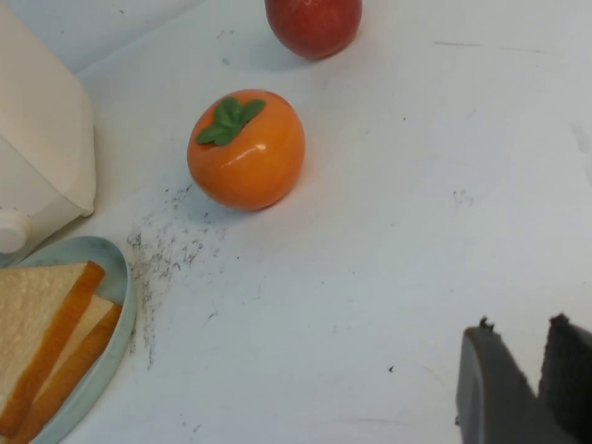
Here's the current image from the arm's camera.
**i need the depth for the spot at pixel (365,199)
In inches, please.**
About 14.0 in.

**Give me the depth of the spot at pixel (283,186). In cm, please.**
About 38.0 cm.

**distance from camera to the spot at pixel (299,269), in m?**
About 0.345 m.

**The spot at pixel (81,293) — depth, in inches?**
About 15.1 in.

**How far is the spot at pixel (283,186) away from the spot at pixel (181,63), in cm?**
About 34.9 cm.

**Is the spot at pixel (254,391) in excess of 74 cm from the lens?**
No.

